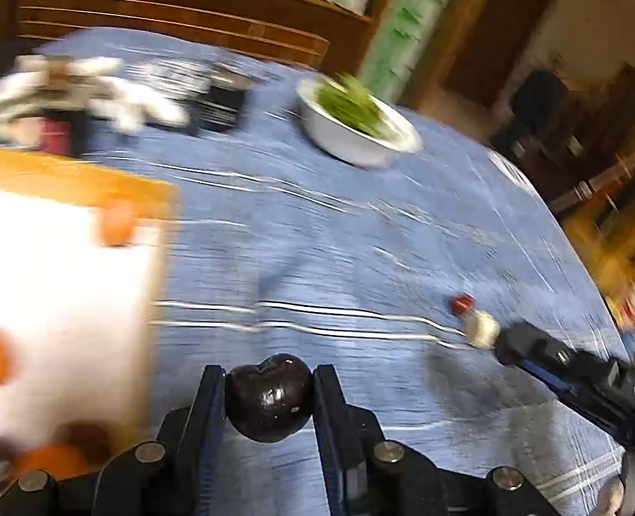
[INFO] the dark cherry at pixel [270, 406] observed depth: 0.109 m.
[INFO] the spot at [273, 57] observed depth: 1.061 m.
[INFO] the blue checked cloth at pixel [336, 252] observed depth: 0.299 m.
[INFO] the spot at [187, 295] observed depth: 0.241 m.
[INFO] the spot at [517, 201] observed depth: 0.588 m.
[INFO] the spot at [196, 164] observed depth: 0.333 m.
